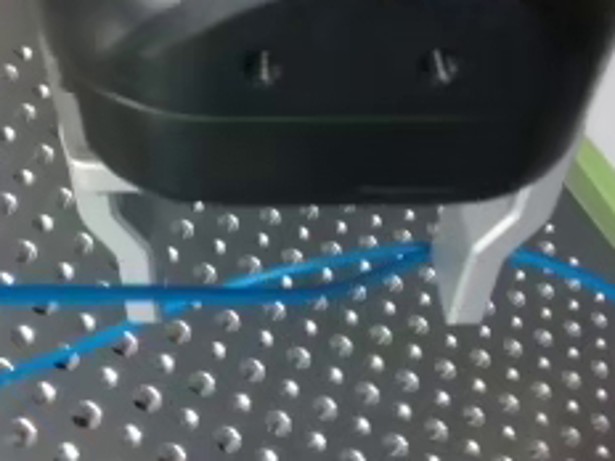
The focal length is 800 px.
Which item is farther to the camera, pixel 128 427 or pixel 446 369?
pixel 446 369

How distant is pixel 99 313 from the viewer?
0.25 metres

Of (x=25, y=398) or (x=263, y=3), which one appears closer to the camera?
(x=263, y=3)

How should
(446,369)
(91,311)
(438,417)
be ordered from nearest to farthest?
(91,311) < (438,417) < (446,369)

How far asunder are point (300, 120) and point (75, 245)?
7.82 inches

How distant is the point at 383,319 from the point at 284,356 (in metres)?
0.05

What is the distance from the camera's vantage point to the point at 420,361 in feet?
1.01

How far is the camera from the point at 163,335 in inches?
10.23

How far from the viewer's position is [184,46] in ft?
0.25

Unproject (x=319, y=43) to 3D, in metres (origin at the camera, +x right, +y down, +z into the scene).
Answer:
(0.001, -0.017, 0.075)

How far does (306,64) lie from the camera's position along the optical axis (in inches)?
3.04

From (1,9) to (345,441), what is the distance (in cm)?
21.3

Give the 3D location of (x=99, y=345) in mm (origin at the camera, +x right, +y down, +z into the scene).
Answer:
(-65, 36, 246)

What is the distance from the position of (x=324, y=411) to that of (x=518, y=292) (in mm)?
124

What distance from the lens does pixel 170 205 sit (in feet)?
0.97

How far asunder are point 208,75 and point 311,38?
0.01 m

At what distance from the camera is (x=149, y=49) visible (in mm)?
76

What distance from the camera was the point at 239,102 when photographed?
8.0 cm

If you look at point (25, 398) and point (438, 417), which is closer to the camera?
point (25, 398)

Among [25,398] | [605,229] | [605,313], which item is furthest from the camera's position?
[605,229]

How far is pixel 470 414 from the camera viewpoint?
30.9cm

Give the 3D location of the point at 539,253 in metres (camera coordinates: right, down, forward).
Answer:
(0.106, 0.011, 0.380)
